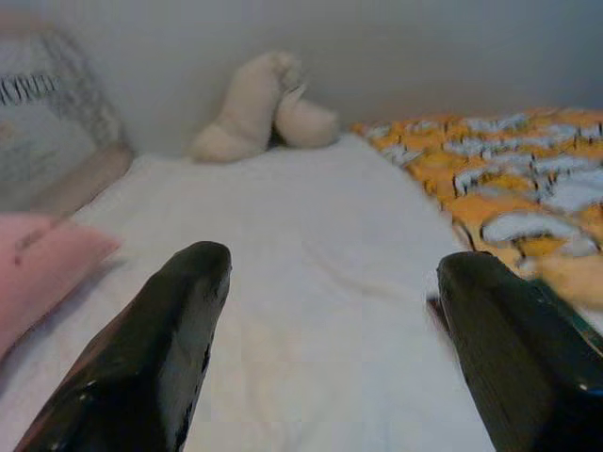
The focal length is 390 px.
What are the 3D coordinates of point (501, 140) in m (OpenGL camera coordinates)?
(0.521, 0.228, -1.003)

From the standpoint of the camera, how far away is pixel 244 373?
1.270ft

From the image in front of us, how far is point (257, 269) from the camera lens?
566 mm

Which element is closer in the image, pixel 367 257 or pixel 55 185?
pixel 367 257

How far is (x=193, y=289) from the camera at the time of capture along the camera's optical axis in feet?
0.254

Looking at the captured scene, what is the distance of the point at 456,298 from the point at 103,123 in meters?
1.303

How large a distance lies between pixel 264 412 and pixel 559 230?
48.5 cm

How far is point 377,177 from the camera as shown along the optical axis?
0.874m

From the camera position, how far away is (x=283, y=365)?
1.284ft

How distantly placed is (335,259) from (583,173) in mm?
552

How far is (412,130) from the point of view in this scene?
120.3cm

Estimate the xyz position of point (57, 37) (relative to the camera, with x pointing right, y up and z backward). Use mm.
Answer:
(-674, 520, -1035)

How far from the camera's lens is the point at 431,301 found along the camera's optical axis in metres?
0.456

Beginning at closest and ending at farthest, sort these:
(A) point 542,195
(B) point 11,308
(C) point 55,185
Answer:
1. (B) point 11,308
2. (A) point 542,195
3. (C) point 55,185

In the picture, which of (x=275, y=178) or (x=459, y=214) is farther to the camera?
(x=275, y=178)

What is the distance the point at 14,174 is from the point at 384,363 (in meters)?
0.817

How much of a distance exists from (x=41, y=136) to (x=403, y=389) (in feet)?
3.118

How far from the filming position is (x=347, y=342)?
0.413m

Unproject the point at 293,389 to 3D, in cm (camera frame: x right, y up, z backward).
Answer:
(-1.1, -15.5, -36.3)

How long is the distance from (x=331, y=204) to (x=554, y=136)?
0.675 m

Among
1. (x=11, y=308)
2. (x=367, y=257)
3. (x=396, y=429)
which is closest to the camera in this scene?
(x=396, y=429)

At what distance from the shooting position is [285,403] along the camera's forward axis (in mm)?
350
